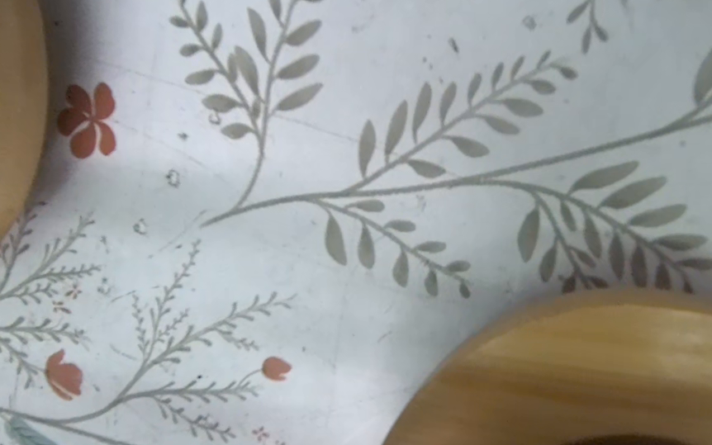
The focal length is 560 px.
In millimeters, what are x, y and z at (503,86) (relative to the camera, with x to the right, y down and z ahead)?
(30, -25, 109)

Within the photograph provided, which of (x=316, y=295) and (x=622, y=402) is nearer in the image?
(x=622, y=402)

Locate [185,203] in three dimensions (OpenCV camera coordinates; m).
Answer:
(-0.037, -0.004, 0.139)

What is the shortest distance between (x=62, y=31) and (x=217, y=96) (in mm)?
40

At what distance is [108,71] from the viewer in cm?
14.2

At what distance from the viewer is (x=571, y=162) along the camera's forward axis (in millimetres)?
105

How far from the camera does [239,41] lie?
0.129 metres

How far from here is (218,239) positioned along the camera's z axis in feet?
0.449

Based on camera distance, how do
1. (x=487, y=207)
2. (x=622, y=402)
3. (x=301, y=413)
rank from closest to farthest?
(x=622, y=402) < (x=487, y=207) < (x=301, y=413)

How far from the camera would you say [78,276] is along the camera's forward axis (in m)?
0.152

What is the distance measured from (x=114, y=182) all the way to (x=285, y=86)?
0.158 feet

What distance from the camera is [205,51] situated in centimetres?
13.3

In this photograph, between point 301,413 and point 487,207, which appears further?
point 301,413

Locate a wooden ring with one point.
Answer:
(567, 380)

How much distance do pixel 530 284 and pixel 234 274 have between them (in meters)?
0.068

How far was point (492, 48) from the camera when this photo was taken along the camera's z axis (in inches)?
4.29

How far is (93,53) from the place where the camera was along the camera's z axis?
0.469ft

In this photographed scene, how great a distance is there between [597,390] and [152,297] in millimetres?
106
